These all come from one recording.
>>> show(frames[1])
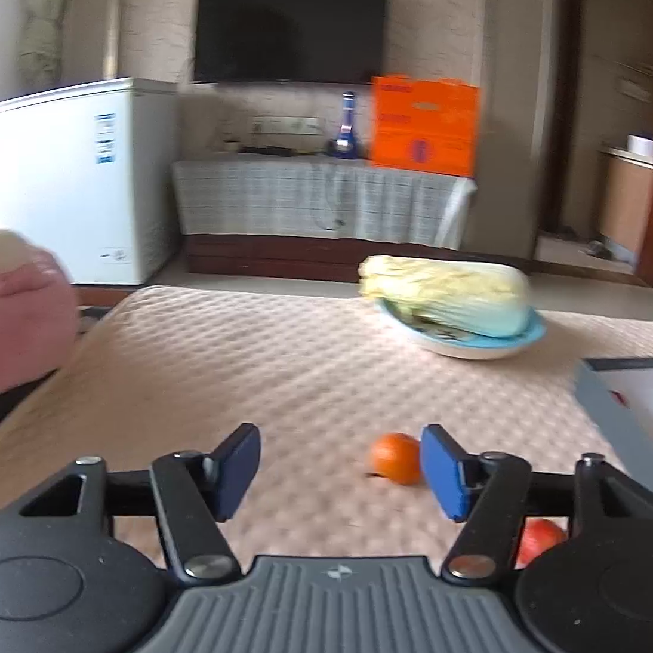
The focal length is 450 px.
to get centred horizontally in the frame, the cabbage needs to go left.
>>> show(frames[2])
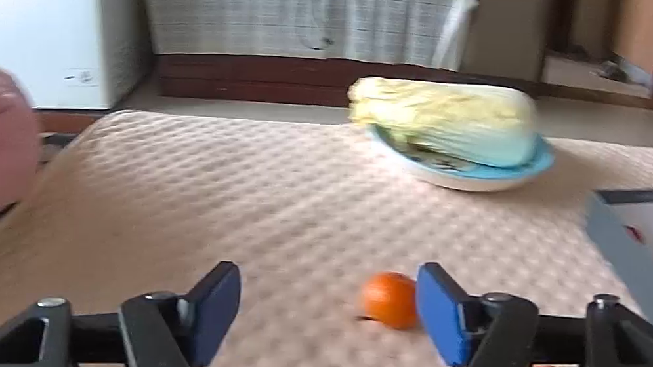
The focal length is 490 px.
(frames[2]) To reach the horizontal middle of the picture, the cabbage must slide left.
